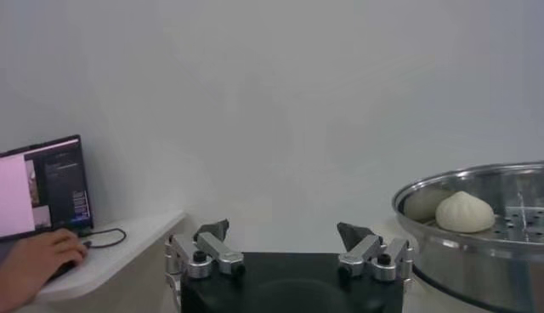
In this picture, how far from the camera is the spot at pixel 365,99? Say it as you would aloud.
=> sixty-five centimetres
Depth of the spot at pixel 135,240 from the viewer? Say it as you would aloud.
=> fifty-six centimetres
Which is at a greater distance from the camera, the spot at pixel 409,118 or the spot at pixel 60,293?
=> the spot at pixel 409,118
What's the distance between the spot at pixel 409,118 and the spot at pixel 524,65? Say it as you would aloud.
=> twenty-five centimetres
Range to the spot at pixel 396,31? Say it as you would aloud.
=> sixty-two centimetres
